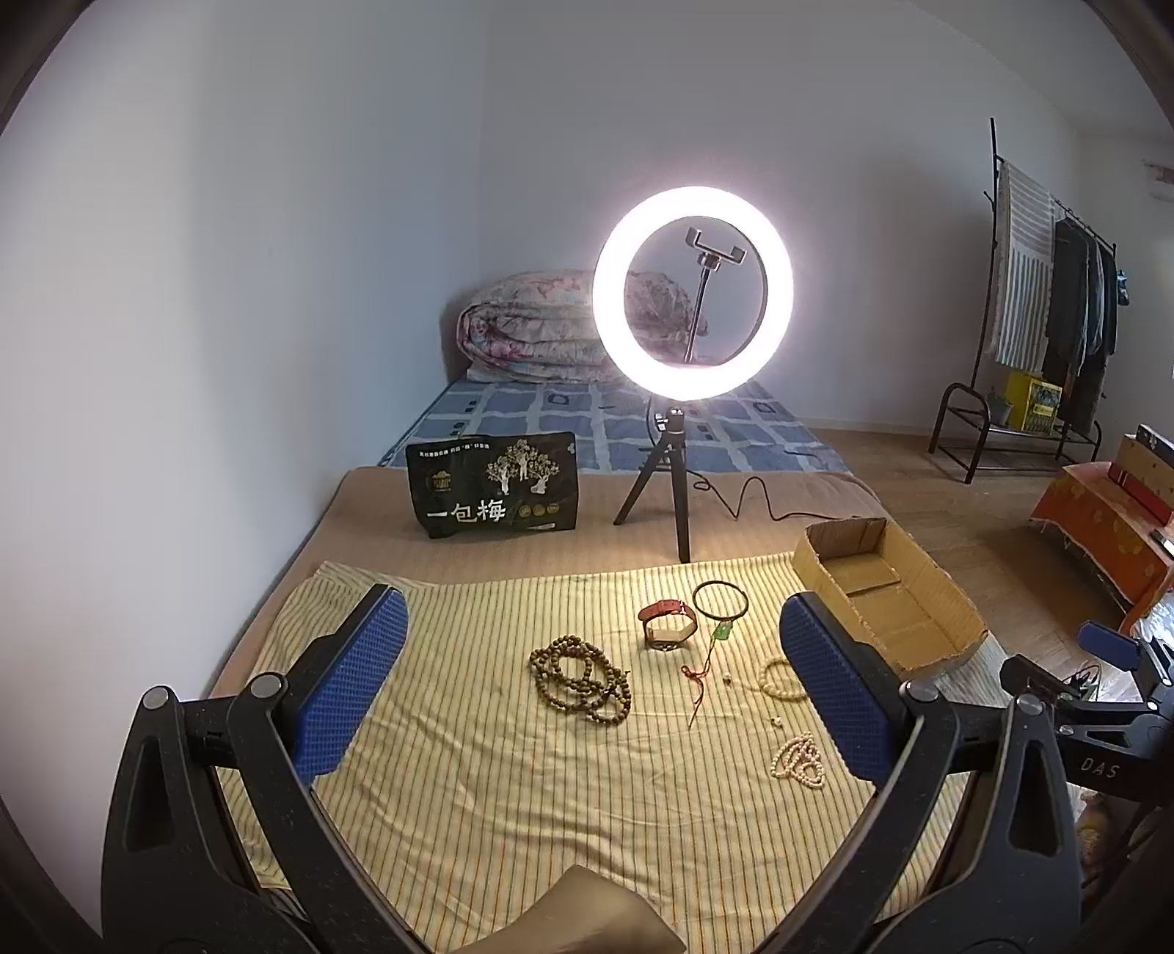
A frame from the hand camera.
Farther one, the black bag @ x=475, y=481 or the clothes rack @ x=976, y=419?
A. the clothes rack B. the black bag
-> A.
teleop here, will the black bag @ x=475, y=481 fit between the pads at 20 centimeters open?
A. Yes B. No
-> A.
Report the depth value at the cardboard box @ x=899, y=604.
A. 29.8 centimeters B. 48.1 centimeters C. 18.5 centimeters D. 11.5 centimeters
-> B.
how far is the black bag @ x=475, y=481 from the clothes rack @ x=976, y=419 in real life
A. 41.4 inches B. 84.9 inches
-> B.
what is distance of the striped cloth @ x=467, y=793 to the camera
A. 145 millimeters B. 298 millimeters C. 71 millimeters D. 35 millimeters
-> B.
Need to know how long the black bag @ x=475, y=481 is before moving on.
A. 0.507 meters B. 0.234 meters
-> B.
